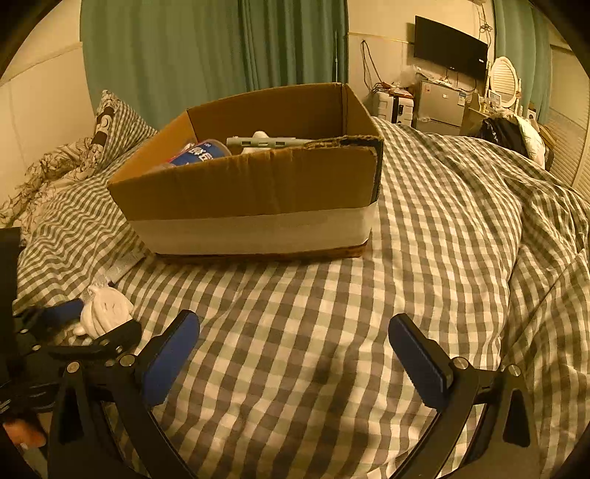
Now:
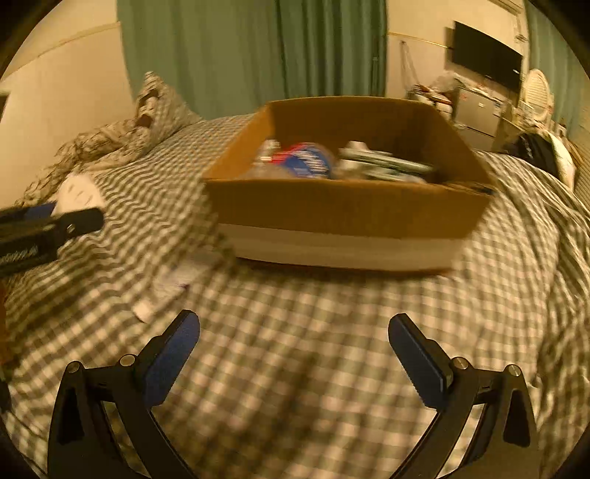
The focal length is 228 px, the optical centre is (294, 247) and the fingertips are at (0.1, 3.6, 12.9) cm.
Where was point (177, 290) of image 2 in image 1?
[106, 286]
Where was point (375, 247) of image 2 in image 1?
[261, 228]
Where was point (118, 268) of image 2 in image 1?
[66, 271]
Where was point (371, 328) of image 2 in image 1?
[258, 314]
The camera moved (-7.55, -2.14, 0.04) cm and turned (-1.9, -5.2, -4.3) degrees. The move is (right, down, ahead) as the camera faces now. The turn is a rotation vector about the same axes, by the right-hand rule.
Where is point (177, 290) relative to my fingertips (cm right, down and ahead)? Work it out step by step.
Same point in image 1: (106, 286)
Lens distortion: too large to triangulate
Estimated depth ≈ 20.5 cm
Right of the camera ≈ -11.8 cm
Down from the camera ≈ 4.3 cm
From the fingertips = (right, down, depth) - fingertips = (-11.8, 4.3, 20.5) - (0.1, 3.6, 12.9) = (-11.9, 0.7, 7.6) cm
Would closing now pinch that exact spot? no
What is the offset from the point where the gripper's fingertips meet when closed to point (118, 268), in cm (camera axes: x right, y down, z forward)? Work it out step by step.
Same point in image 1: (66, 271)
Lens distortion: too large to triangulate
Estimated depth ≈ 21.4 cm
Right of the camera ≈ -21.3 cm
Down from the camera ≈ 2.5 cm
From the fingertips = (right, down, depth) - fingertips = (-21.3, 2.5, 21.4) - (0.1, 3.6, 12.9) = (-21.4, -1.1, 8.5) cm
Would closing now pinch that exact spot? no
